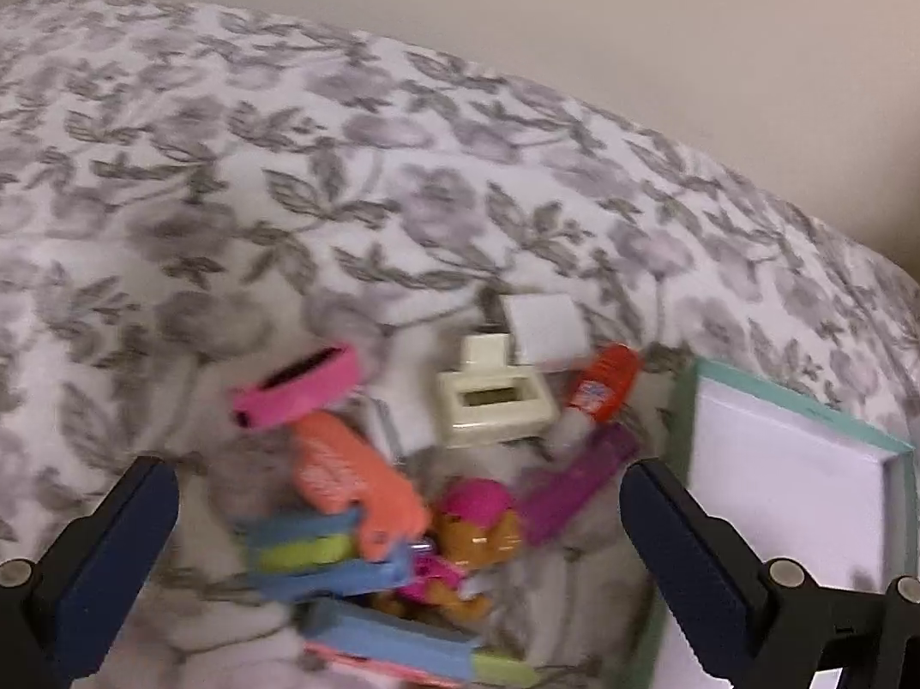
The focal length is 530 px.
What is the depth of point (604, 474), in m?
0.242
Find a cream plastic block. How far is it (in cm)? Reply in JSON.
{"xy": [493, 400], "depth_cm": 24.6}
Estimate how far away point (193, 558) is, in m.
0.210
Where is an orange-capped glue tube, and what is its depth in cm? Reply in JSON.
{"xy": [600, 383], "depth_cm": 26.0}
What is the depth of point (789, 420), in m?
0.268
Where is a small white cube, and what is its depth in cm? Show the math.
Pixel: (540, 327)
Opposite edges: (538, 294), (561, 371)
Apparent size = √((561 - 538)² + (371 - 294)²) = 80 px
True size ≈ 4.3 cm
Depth = focal length × true size / apparent size = 530 × 4.3 / 80 = 28.5 cm
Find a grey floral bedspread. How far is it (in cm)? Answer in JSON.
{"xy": [56, 237], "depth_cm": 29.9}
